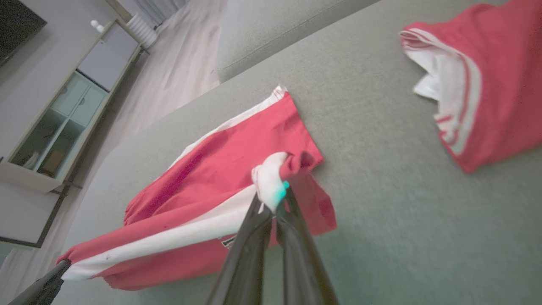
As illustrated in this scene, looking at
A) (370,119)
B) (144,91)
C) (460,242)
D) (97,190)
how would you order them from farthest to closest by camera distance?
1. (144,91)
2. (97,190)
3. (370,119)
4. (460,242)

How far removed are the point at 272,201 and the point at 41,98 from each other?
9.121 feet

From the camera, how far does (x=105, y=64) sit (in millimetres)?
2055

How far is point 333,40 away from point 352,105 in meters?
0.146

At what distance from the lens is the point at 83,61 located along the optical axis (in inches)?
73.34

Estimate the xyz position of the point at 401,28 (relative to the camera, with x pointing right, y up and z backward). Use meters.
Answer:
(0.165, 0.179, -0.256)

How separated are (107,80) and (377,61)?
264.0 cm

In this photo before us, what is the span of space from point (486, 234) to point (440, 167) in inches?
2.24

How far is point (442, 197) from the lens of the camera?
0.161 m

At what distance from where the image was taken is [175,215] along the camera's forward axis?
0.154 meters

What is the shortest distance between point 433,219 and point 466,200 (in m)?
0.027

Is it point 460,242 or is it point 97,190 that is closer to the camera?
point 460,242

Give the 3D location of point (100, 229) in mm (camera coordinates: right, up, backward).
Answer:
(-347, -122, -412)

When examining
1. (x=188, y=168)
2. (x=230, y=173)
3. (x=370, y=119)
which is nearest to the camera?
(x=370, y=119)

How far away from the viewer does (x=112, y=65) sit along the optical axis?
212.0cm

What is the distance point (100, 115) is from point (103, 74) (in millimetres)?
425

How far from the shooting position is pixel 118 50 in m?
2.222

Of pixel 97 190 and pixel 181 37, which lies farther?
pixel 181 37

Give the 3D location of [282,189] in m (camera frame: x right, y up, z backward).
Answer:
(0.004, -0.008, -0.081)

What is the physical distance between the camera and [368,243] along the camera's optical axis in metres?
0.174

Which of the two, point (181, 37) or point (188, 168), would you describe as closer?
point (188, 168)

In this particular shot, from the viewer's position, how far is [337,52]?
292mm

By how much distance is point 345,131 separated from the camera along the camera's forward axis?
0.736 ft
